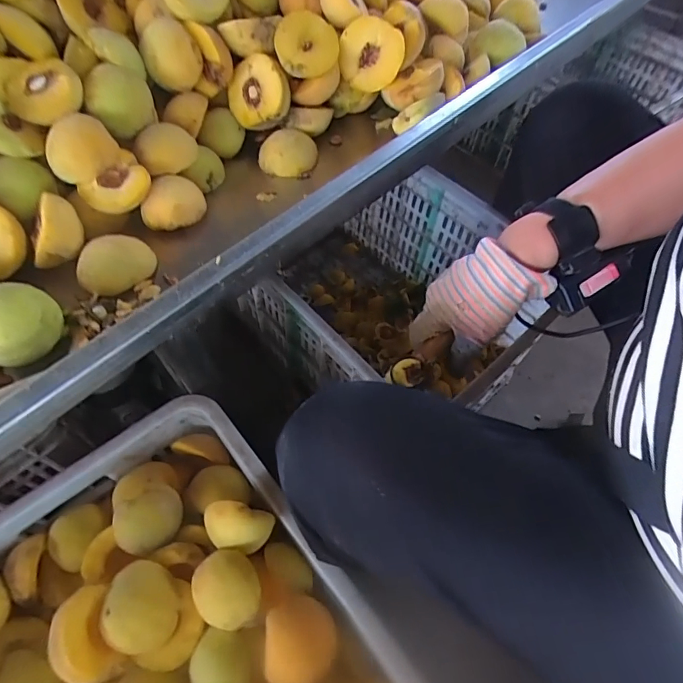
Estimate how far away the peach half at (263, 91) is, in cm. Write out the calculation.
Endpoints: (259, 53), (259, 130)
Actual size ≈ 8.8 cm
Size in the image = 130 - 53 = 77 px
Focal length ≈ 440 px
Depth = focal length × actual size / size in the image = 440 × 8.8 / 77 = 50.3 cm
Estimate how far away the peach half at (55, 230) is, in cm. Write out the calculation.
Endpoints: (51, 192), (51, 268)
Actual size ≈ 7.0 cm
Size in the image = 268 - 192 = 76 px
Depth = focal length × actual size / size in the image = 440 × 7.0 / 76 = 40.5 cm
